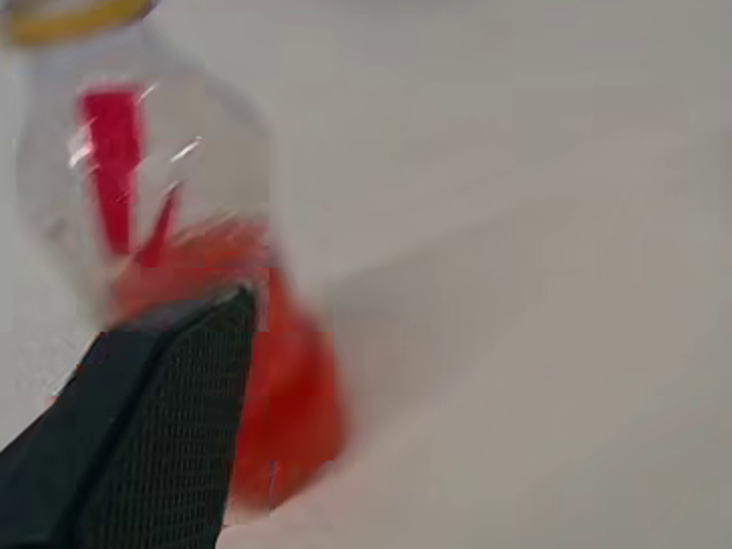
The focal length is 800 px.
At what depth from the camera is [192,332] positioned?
0.08 m

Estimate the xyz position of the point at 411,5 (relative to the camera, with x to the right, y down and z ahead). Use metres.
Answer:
(0.028, -0.167, 0.482)

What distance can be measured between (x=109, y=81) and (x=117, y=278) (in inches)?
1.54

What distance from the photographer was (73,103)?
15.2 cm

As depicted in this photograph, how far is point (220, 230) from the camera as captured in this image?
170mm

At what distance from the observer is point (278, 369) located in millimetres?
208

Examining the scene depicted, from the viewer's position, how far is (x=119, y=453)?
67mm

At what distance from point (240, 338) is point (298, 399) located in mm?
118

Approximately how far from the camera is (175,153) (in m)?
0.16

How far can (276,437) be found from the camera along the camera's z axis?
214 millimetres

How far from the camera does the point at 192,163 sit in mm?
163

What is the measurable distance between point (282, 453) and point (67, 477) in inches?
6.16

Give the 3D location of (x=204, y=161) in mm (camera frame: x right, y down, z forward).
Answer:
(-33, -23, 165)

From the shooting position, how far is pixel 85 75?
152 mm

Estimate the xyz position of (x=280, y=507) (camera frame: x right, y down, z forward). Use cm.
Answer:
(-2.3, 6.6, 23.0)
